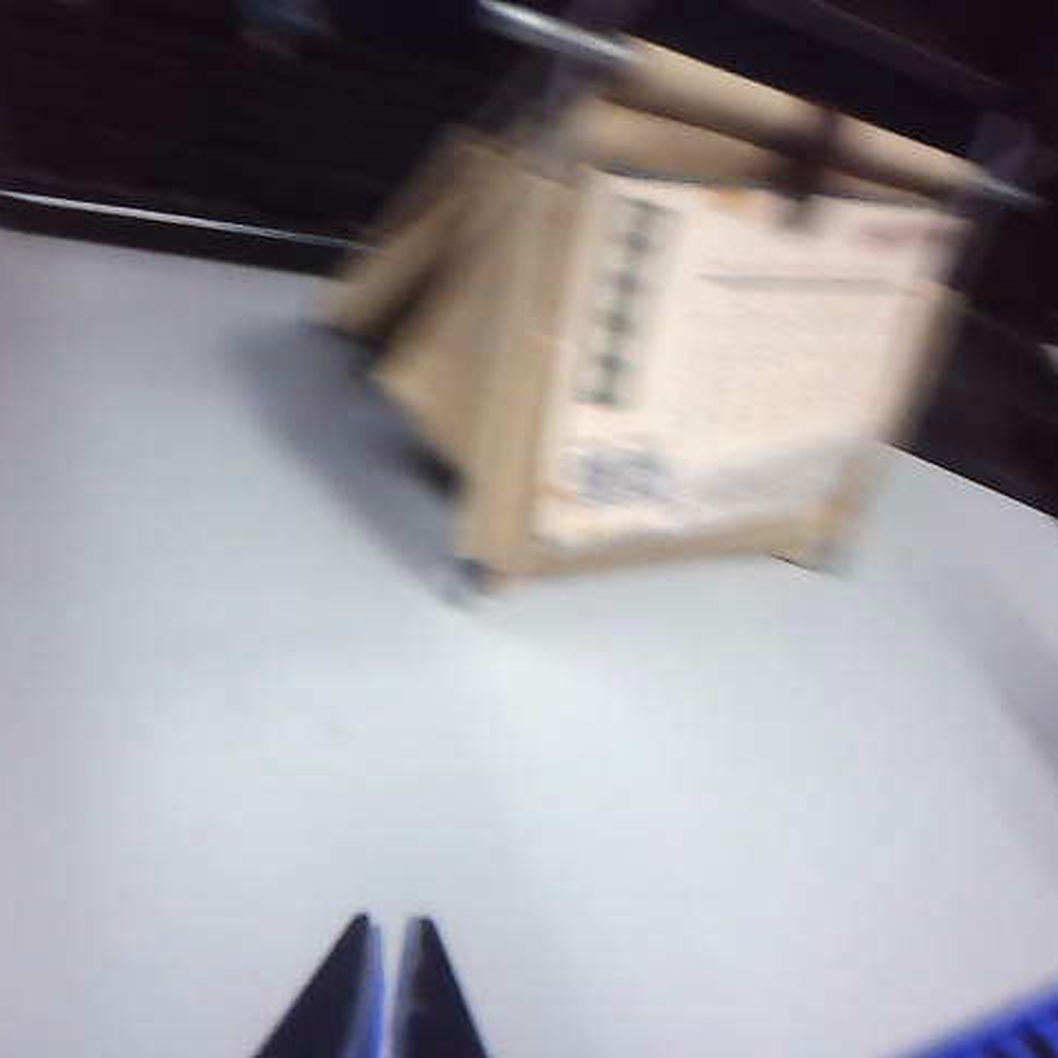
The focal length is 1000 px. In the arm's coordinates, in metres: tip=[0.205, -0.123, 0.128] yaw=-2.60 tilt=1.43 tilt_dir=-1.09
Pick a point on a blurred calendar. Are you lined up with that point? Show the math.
Blurred calendar: at (715, 355)
Spot straight below the gripper: below the picture
Gap right in the picture: about 0.099 m
Gap up in the picture: about 0.245 m
Picture right, in the arm's axes = (cos(yaw), sin(yaw)) = (cos(-2.60), sin(-2.60)) = (-0.857, -0.516)
Picture up, in the arm's axes = (-sin(yaw), cos(yaw)) = (0.516, -0.857)
Move = gap right * picture right + gap up * picture up = 0.099 * (-0.857, -0.516) + 0.245 * (0.516, -0.857) = (0.042, -0.261) m
New position = tip + move = (0.205, -0.123) + (0.042, -0.261) = (0.247, -0.384) m
Length of the move = sqrt(0.042^2 + (-0.261)^2) = 0.264 m
Lined up (within 0.02 m)? 0.264 >= 0.02, so no
